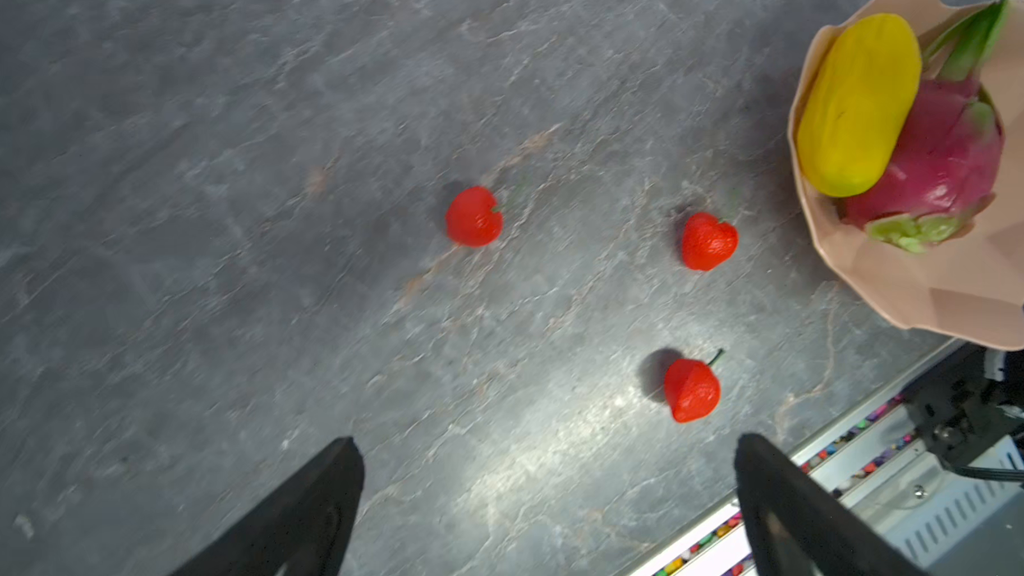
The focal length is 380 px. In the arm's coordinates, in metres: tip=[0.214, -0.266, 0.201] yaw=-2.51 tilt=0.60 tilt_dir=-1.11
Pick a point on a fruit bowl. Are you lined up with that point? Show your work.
Fruit bowl: at (957, 289)
Where the gripper would land if lowered vertically: (504, 354)
Error right in the picture ≈ 0.341 m
Error up in the picture ≈ 0.041 m
Picture right, in the arm's axes = (cos(yaw), sin(yaw)) = (cos(-2.51), sin(-2.51)) = (-0.807, -0.590)
Picture up, in the arm's axes = (-sin(yaw), cos(yaw)) = (0.590, -0.807)
Move = error right × picture right + error up × picture up = 0.341 × (-0.807, -0.590) + 0.041 × (0.590, -0.807) = (-0.251, -0.234) m
New position = tip + move = (0.214, -0.266) + (-0.251, -0.234) = (-0.037, -0.500) m
Distance to move = √((-0.251)² + (-0.234)²) = 0.343 m
Lined up (within 0.02 m)? 0.343 ≥ 0.02, so no
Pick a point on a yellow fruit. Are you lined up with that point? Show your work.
Yellow fruit: at (864, 90)
Where the gripper would land if lowered vertically: (504, 354)
Error right in the picture ≈ 0.212 m
Error up in the picture ≈ 0.152 m
Picture right, in the arm's axes = (cos(yaw), sin(yaw)) = (cos(-2.51), sin(-2.51)) = (-0.807, -0.590)
Picture up, in the arm's axes = (-sin(yaw), cos(yaw)) = (0.590, -0.807)
Move = error right × picture right + error up × picture up = 0.212 × (-0.807, -0.590) + 0.152 × (0.590, -0.807) = (-0.081, -0.248) m
New position = tip + move = (0.214, -0.266) + (-0.081, -0.248) = (0.133, -0.514) m
Distance to move = √((-0.081)² + (-0.248)²) = 0.261 m
Lined up (within 0.02 m)? 0.261 ≥ 0.02, so no
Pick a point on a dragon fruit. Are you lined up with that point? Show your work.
Dragon fruit: at (931, 191)
Where the gripper would land if lowered vertically: (504, 354)
Error right in the picture ≈ 0.265 m
Error up in the picture ≈ 0.098 m
Picture right, in the arm's axes = (cos(yaw), sin(yaw)) = (cos(-2.51), sin(-2.51)) = (-0.807, -0.590)
Picture up, in the arm's axes = (-sin(yaw), cos(yaw)) = (0.590, -0.807)
Move = error right × picture right + error up × picture up = 0.265 × (-0.807, -0.590) + 0.098 × (0.590, -0.807) = (-0.156, -0.235) m
New position = tip + move = (0.214, -0.266) + (-0.156, -0.235) = (0.058, -0.501) m
Distance to move = √((-0.156)² + (-0.235)²) = 0.282 m
Lined up (within 0.02 m)? 0.282 ≥ 0.02, so no
